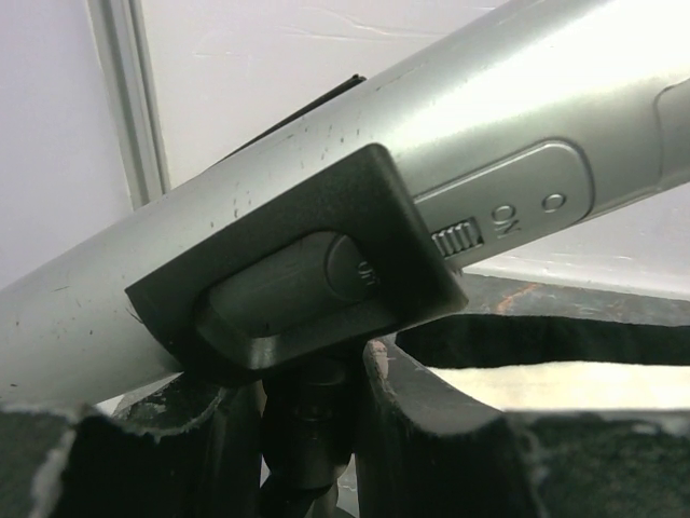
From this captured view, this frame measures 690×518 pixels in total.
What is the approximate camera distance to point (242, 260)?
7.2cm

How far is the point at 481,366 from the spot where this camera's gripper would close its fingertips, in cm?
21.4

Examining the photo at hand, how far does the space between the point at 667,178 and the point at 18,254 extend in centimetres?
35.4

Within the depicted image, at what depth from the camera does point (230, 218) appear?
0.234 ft

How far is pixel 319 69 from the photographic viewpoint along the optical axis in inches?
15.57

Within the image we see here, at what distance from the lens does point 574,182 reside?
70 mm

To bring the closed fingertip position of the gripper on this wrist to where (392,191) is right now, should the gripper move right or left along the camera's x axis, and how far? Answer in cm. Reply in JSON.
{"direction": "right", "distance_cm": 1.8}

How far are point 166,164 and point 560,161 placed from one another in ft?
1.478

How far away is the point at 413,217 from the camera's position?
67 millimetres

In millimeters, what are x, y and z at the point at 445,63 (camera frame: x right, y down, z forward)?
(15, -29, 70)

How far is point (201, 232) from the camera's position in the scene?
0.238ft

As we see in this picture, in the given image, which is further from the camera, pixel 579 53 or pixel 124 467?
pixel 579 53

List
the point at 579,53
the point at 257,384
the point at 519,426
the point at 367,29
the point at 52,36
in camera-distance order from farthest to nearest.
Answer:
the point at 367,29, the point at 52,36, the point at 257,384, the point at 579,53, the point at 519,426

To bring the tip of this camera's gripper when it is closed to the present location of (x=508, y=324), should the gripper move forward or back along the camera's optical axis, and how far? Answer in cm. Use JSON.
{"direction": "forward", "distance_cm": 19.7}

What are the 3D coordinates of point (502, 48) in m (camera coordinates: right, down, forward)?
(0.022, -0.030, 0.068)

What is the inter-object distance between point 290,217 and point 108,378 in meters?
0.050

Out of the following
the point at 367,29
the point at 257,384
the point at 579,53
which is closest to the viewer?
the point at 579,53

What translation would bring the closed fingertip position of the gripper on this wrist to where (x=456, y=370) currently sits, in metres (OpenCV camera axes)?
(0.087, 0.057, 0.175)

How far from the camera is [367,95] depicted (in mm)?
73

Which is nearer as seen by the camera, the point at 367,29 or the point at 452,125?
the point at 452,125

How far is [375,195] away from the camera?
0.065 meters

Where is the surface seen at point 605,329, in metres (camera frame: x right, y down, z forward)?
(0.189, 0.051, 0.350)

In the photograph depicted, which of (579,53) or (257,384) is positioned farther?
(257,384)

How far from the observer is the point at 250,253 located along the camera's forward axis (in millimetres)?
71

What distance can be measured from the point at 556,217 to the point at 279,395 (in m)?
0.063

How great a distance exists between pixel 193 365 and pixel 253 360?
0.011 metres

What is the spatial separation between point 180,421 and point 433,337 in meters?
0.288
